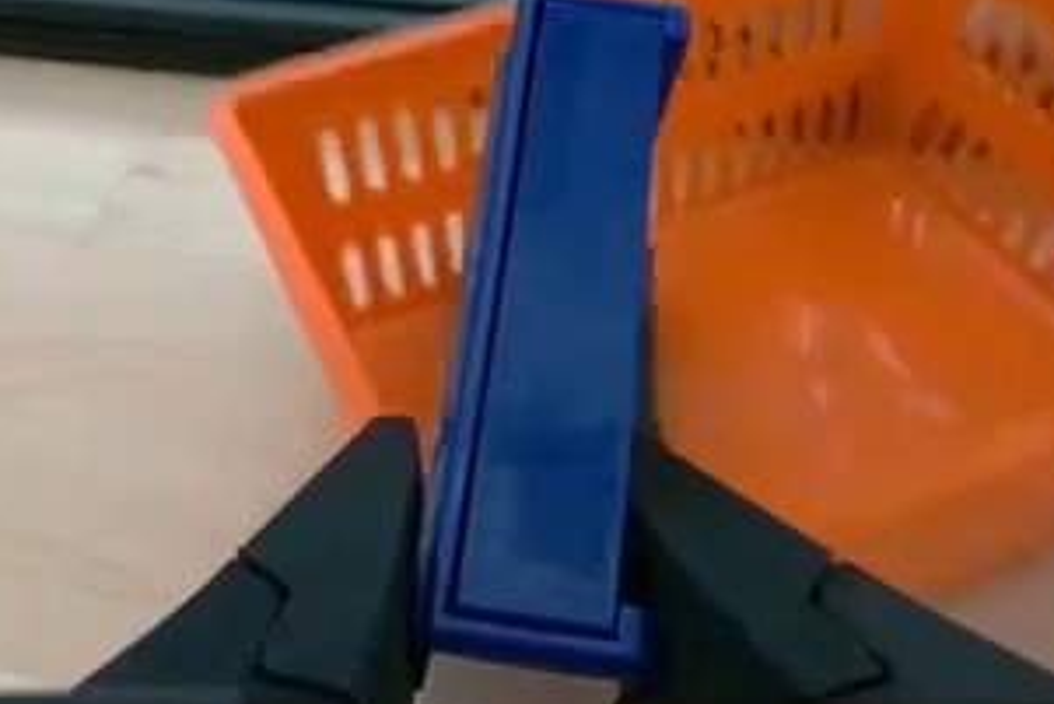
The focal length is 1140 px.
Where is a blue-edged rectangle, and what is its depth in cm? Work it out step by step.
Location: (544, 380)
Opposite edges: (459, 323), (641, 336)
Apparent size = √((641 - 459)² + (336 - 323)²) = 182 px
Real size ≈ 1.5 cm
Depth = focal length · real size / apparent size = 1140 · 1.5 / 182 = 9.4 cm
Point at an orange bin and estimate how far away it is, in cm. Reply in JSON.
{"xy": [1034, 229], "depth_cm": 21.5}
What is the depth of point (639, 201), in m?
0.101
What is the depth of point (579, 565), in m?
0.084
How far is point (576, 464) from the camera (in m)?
0.088
